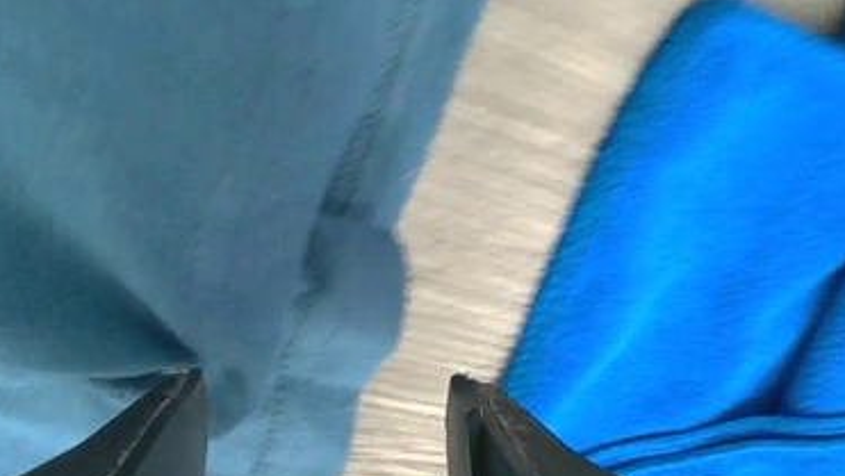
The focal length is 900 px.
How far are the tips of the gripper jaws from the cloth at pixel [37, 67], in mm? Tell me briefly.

Distance is 69 mm.

